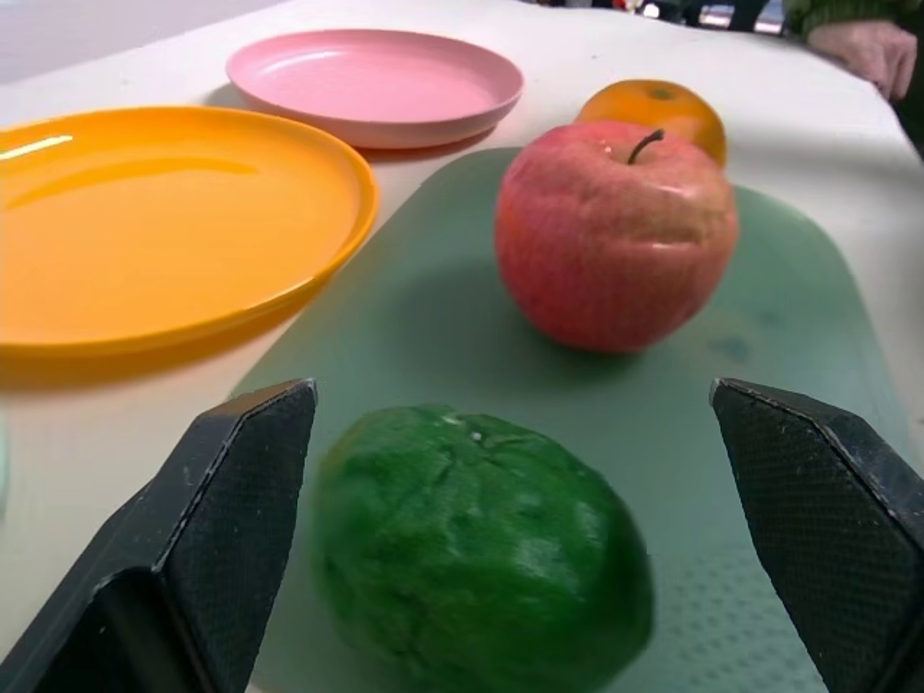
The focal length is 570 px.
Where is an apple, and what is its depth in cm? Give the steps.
Position in the image: (618, 233)
Edges: (496, 219), (731, 255)
Size in the image = sqrt((731 - 496)^2 + (255 - 219)^2) = 238 px
True size ≈ 7.4 cm
Depth = focal length * true size / size in the image = 570 * 7.4 / 238 = 17.7 cm
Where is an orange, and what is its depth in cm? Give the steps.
Position in the image: (651, 110)
Edges: (597, 93), (724, 133)
Size in the image = sqrt((724 - 597)^2 + (133 - 93)^2) = 133 px
True size ≈ 6.2 cm
Depth = focal length * true size / size in the image = 570 * 6.2 / 133 = 26.6 cm
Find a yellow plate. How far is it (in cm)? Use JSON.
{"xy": [159, 217], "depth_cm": 26.8}
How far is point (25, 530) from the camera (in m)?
0.150
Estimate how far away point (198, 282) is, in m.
0.229
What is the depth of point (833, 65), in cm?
60.4
